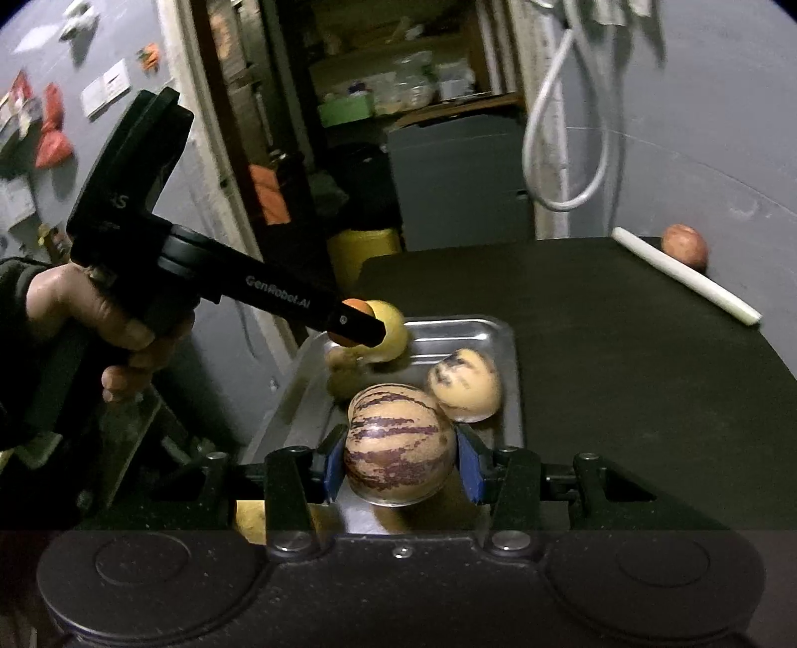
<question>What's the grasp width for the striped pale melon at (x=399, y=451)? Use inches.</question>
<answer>1.5 in.</answer>
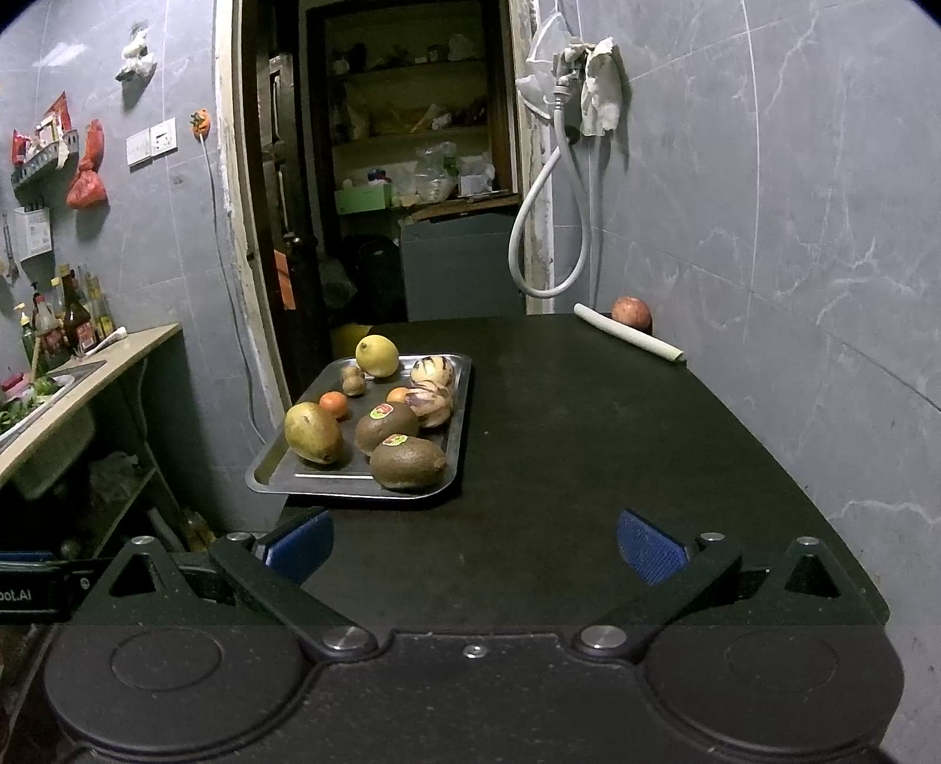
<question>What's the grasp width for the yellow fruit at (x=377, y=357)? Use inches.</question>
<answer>2.2 in.</answer>
